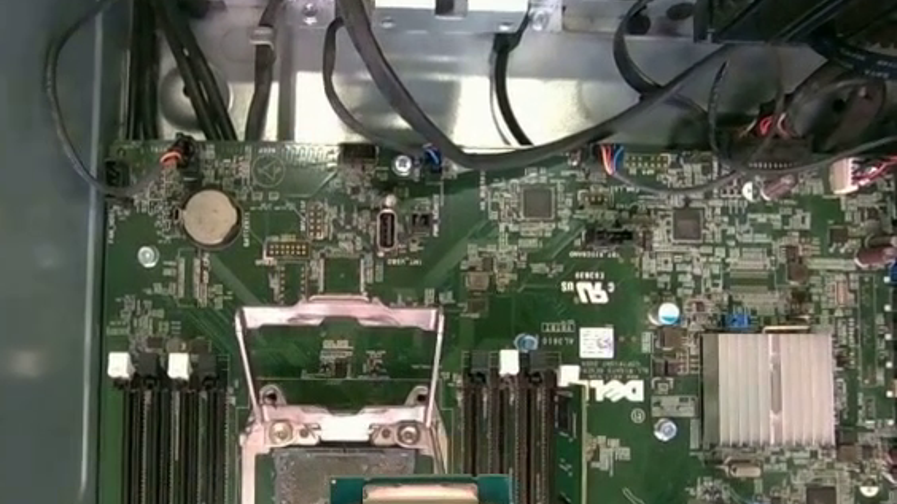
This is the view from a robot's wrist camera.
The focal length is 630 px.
> Point to a finned silver heatsink, then give the depth in cm.
(768,388), 22.7 centimetres
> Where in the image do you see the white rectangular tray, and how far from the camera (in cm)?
no white rectangular tray visible
> At which pixel can you see the open socket, and how far away, in cm?
(301,498), 22.8 centimetres
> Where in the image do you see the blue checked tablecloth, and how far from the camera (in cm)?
can't see any blue checked tablecloth
